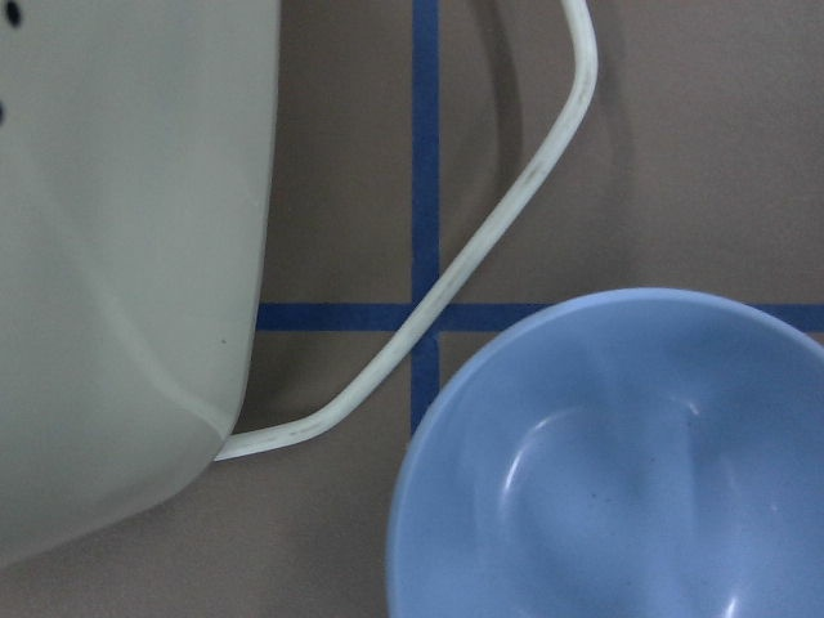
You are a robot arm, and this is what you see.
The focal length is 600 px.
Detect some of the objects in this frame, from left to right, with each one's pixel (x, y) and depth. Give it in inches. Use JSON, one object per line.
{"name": "white plastic object", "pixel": [135, 137], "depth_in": 4.3}
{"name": "white cord", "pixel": [580, 25], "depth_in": 7.9}
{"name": "blue plastic bowl", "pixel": [658, 453], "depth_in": 7.7}

